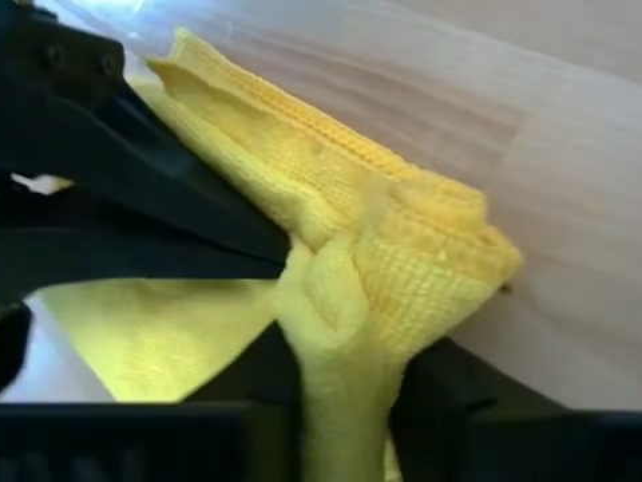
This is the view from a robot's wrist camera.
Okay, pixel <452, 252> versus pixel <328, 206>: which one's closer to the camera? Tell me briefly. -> Going with pixel <452, 252>.
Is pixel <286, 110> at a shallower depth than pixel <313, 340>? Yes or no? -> No
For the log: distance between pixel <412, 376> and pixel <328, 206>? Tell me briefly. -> Around 56 mm, point to point.
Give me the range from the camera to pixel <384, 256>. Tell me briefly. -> Roughly 98 mm from the viewpoint.
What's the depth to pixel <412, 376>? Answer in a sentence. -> It's roughly 79 mm from the lens.
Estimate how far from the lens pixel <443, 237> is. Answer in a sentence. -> I'd estimate 93 mm.
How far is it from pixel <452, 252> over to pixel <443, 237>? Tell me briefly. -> Just about 4 mm.
